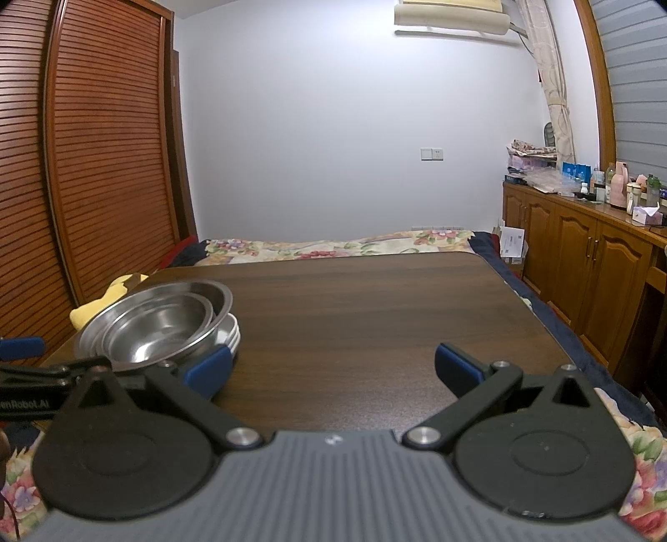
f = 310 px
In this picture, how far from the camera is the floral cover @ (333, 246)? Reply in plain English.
The depth of the floral cover @ (333, 246) is 62.7in.

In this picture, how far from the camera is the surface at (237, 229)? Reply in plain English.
The depth of the surface at (237, 229) is 98.1in.

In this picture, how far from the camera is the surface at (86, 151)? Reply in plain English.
The depth of the surface at (86, 151) is 30.2in.

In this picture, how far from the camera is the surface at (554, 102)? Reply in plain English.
The depth of the surface at (554, 102) is 59.2in.

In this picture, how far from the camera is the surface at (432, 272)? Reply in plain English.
The depth of the surface at (432, 272) is 19.3in.

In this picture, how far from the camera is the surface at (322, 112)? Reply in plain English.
The depth of the surface at (322, 112) is 81.9in.

